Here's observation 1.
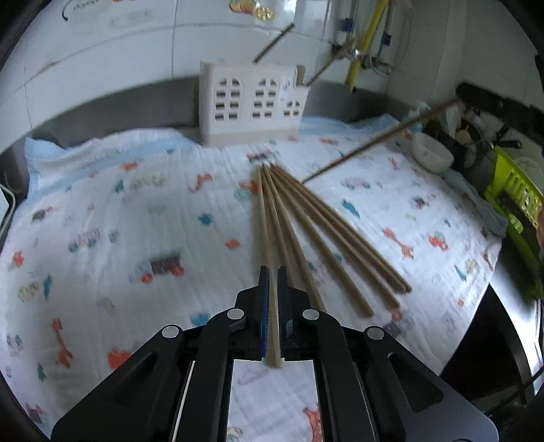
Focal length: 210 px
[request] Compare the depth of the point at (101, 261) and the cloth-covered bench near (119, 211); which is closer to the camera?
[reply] The point at (101, 261)
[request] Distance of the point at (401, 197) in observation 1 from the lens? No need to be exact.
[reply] 0.30 metres
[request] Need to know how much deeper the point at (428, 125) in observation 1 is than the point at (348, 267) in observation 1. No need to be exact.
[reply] 0.26 metres
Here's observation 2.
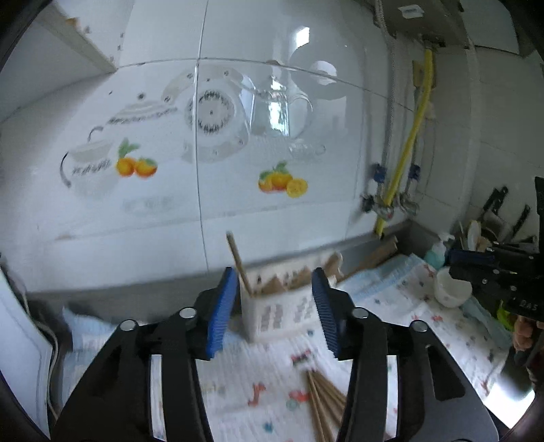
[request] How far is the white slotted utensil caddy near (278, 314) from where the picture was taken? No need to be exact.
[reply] 0.31 metres
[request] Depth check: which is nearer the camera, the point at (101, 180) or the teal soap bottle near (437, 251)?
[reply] The point at (101, 180)
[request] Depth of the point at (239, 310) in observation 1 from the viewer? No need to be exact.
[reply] 0.08 metres
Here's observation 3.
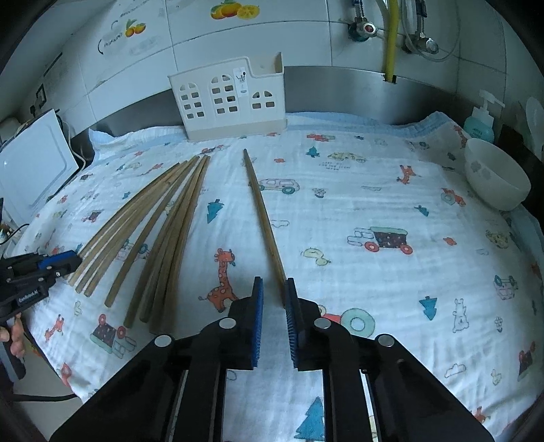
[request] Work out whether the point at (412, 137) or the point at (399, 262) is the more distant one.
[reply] The point at (412, 137)
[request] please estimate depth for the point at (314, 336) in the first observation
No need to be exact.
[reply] 0.07 metres
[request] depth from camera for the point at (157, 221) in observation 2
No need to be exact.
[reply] 0.29 metres
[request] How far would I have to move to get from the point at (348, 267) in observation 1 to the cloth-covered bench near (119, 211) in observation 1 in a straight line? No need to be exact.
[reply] 0.26 metres
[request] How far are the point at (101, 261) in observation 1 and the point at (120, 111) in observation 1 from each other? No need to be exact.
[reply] 0.28 metres
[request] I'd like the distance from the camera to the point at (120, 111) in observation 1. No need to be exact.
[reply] 0.26 metres
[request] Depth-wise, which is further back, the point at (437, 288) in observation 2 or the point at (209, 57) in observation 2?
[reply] The point at (437, 288) in observation 2
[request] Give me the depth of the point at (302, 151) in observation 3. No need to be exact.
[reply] 0.27 metres
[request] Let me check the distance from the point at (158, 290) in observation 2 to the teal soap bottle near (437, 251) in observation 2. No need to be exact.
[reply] 0.69 metres
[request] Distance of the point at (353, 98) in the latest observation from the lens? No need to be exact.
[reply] 0.34 metres
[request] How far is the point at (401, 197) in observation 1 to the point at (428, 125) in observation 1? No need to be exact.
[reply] 0.39 metres
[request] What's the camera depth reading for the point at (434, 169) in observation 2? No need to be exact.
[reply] 0.50 metres
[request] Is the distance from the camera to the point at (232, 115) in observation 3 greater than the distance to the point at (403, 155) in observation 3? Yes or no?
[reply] Yes
